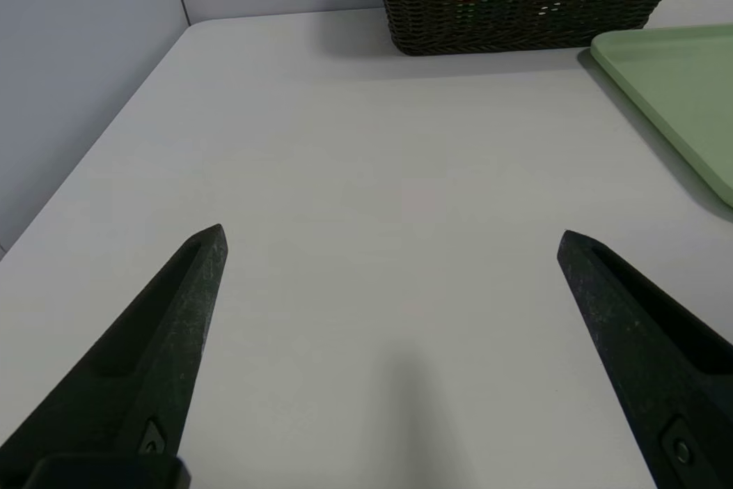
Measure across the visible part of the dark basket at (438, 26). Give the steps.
Real size ≈ 23.2 cm
Edge pixels: (389, 27), (640, 27)
Size in the image = 640 − 389 = 251 px
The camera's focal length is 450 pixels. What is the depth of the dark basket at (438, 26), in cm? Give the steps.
Distance = focal length × real size ÷ size in the image = 450 × 23.2 ÷ 251 = 41.6 cm
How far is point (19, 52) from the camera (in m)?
0.307
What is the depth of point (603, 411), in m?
0.177
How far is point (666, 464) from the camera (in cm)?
8.0
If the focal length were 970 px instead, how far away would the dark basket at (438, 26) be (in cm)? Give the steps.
Distance = focal length × real size ÷ size in the image = 970 × 23.2 ÷ 251 = 89.7 cm
